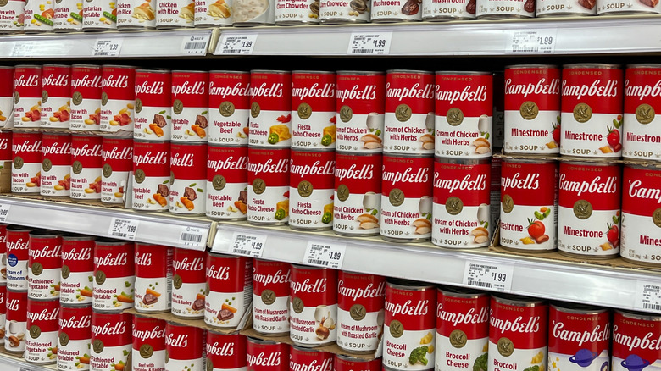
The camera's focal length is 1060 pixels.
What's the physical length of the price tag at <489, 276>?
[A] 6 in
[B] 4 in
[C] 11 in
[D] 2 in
D
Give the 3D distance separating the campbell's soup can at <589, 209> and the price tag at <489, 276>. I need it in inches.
5 in.
